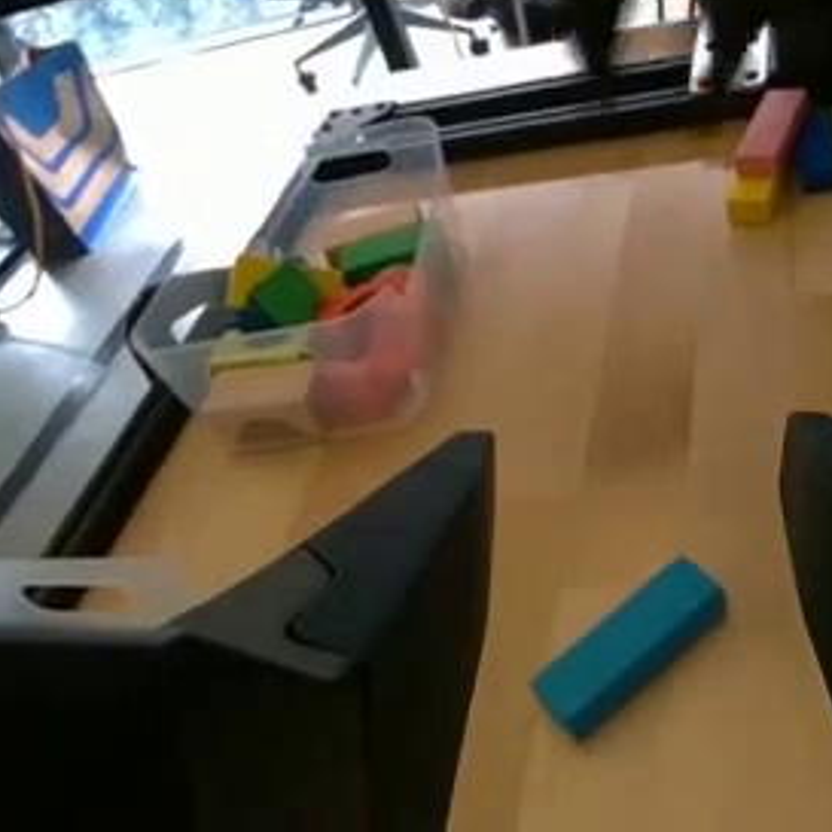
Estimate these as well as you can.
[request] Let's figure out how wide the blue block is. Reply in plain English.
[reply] Side to side, the width of the blue block is about 3 centimeters.
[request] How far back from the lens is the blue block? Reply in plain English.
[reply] The picture puts the blue block at a depth of 36 centimeters.
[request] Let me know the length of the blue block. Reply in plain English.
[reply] The overall length of the blue block works out to 8 centimeters.
